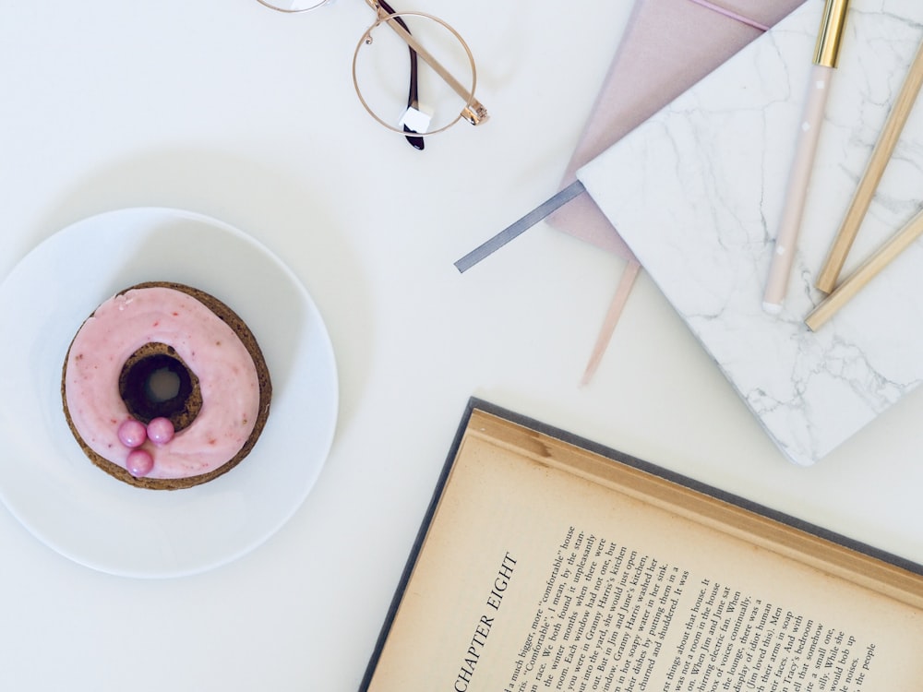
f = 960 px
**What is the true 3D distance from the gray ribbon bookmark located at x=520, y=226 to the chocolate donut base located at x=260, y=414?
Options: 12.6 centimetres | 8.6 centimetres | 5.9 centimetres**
12.6 centimetres

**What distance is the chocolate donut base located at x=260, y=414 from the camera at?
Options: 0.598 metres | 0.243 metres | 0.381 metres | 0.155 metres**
0.381 metres

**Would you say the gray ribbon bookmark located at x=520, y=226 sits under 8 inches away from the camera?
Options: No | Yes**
No

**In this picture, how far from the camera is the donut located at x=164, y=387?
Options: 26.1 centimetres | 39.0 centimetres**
39.0 centimetres

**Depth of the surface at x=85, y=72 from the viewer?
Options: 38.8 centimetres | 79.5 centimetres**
38.8 centimetres

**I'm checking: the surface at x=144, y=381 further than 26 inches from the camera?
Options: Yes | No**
No

